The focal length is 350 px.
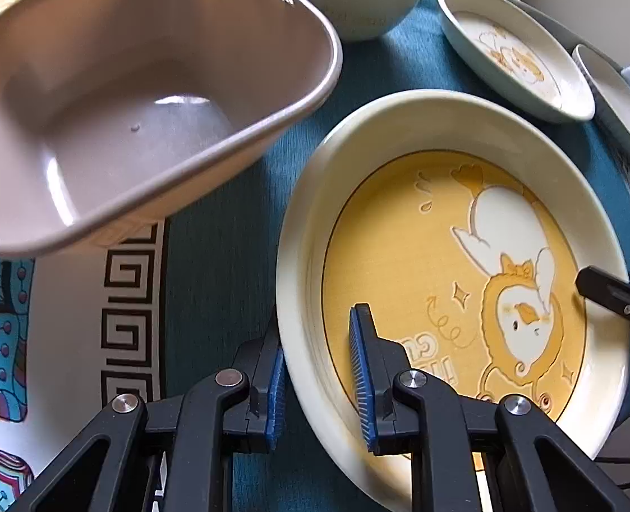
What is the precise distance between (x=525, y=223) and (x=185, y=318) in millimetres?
178

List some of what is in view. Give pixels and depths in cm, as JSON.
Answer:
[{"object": "pinkish-brown plastic basin", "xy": [128, 106], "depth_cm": 14.6}, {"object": "yellow duck plate", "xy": [442, 269], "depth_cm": 14.9}]

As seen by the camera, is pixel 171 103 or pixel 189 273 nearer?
pixel 189 273

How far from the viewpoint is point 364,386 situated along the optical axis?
0.271 ft

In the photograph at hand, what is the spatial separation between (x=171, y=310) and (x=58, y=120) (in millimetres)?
117

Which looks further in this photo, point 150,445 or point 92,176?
point 92,176

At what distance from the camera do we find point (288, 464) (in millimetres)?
114

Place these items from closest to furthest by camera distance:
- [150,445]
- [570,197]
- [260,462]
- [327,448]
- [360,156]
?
[150,445], [327,448], [260,462], [360,156], [570,197]

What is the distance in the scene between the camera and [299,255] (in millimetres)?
110

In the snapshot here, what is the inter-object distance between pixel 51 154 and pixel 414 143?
0.593 ft

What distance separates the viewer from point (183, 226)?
135 millimetres

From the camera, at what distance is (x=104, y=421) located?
0.063 metres

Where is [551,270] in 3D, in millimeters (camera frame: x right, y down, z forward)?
(133, 11, 162)

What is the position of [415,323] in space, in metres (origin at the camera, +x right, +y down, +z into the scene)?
(0.042, 0.029, 0.138)

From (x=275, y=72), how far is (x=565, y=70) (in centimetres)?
30.6

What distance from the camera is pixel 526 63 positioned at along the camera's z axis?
246 mm

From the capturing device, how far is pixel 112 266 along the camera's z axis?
0.403 feet

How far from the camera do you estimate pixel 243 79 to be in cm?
15.0
